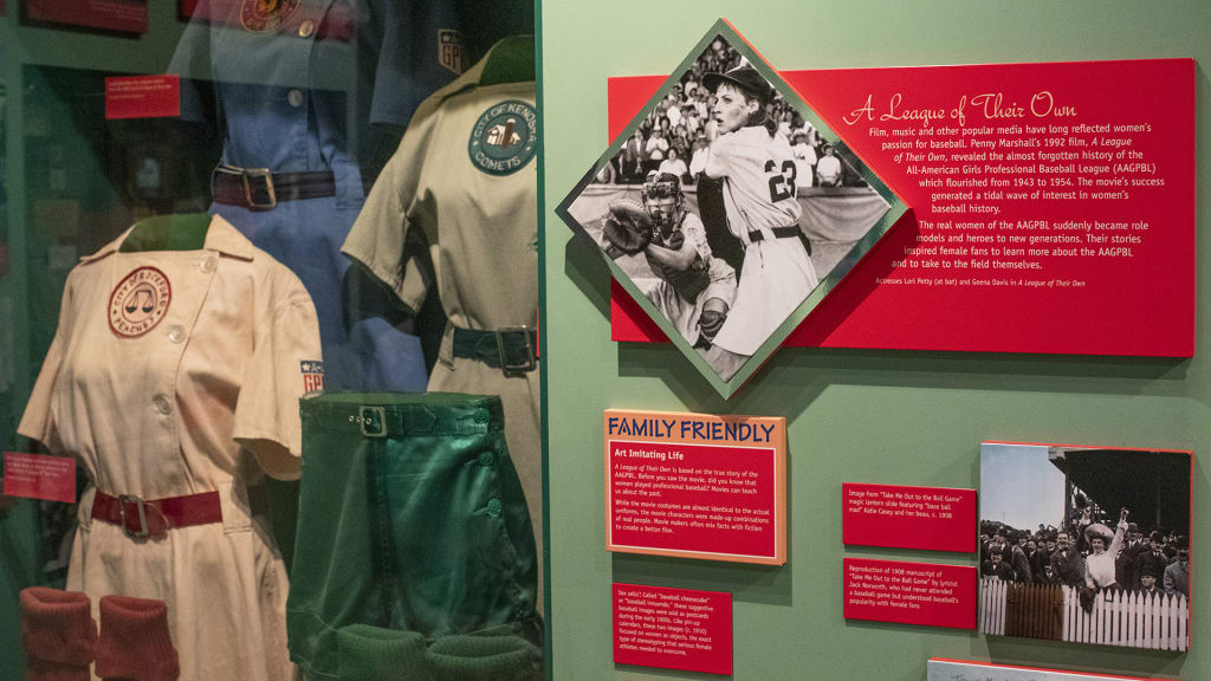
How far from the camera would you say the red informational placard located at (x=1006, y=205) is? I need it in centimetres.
Roughly 238cm.
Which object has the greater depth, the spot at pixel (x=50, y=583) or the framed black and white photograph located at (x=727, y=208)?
The spot at pixel (x=50, y=583).
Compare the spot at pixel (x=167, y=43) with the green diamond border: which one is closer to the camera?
The green diamond border.
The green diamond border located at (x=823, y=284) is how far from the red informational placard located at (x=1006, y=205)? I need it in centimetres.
Roughly 28cm.
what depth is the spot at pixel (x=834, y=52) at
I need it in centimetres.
Roughly 246cm.
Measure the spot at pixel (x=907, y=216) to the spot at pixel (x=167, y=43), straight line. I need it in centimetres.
Roughly 145cm.
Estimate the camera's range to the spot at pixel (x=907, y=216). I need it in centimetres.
Roughly 243cm.
